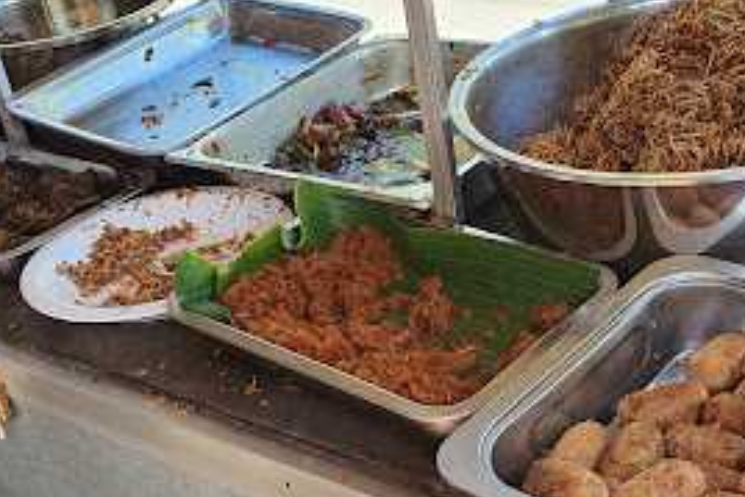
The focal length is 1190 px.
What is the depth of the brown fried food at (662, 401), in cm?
118.5
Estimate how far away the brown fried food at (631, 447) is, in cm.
113.1
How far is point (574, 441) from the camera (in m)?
1.149
